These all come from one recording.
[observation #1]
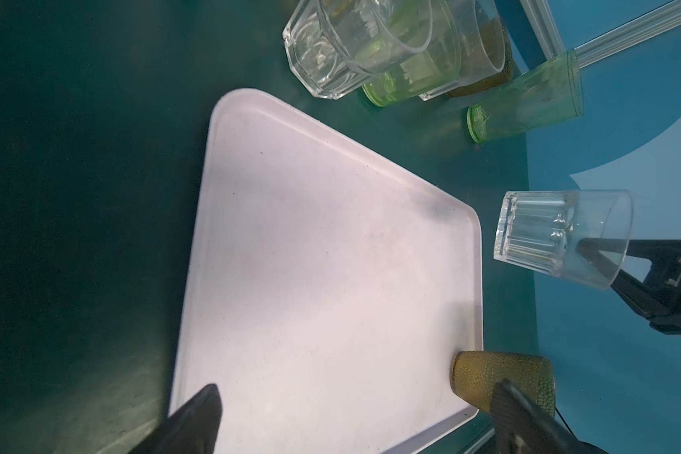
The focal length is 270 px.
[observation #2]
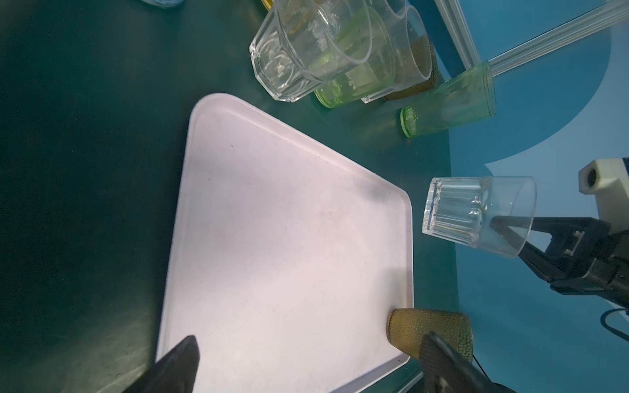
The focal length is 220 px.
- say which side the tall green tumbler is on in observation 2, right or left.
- Right
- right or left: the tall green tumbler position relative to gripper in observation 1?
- Right
